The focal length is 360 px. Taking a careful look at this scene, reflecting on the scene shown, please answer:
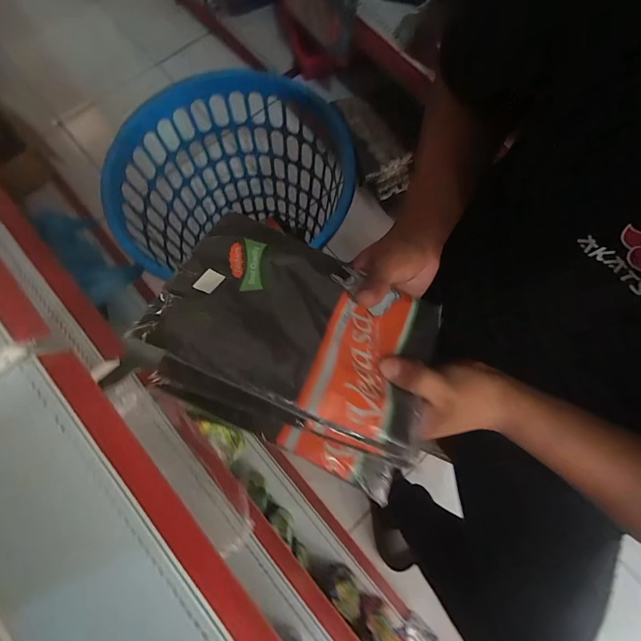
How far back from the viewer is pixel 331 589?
75.7 cm

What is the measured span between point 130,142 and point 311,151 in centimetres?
35.0

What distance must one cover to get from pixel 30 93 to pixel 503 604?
1881 millimetres

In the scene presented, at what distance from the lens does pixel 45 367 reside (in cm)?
41.7

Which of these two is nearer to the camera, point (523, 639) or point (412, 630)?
point (523, 639)

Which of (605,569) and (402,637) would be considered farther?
(402,637)

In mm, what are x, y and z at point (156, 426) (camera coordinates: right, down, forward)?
(-278, 179, 606)

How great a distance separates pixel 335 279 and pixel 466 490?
2.073 ft

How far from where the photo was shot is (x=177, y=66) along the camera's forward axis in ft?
4.308

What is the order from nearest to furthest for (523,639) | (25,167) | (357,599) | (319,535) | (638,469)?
(638,469)
(523,639)
(357,599)
(319,535)
(25,167)

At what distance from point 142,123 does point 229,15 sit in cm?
89.0

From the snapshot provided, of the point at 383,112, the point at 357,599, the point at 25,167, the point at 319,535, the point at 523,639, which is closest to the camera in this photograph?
the point at 523,639

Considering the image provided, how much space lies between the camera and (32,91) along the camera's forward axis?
1.197m

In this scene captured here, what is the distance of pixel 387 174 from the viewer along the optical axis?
104.7cm

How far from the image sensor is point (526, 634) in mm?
545

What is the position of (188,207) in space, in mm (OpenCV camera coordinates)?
(-322, -274, 865)

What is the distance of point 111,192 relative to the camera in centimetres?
61.7

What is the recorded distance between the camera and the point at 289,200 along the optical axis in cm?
97.4

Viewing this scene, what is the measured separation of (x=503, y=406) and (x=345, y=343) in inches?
5.92

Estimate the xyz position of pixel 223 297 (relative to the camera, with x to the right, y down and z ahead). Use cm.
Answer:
(-7.7, -1.8, 28.2)

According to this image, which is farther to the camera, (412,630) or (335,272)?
(412,630)

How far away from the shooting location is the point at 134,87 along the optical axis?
129.3 cm

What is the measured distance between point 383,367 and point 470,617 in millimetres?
560
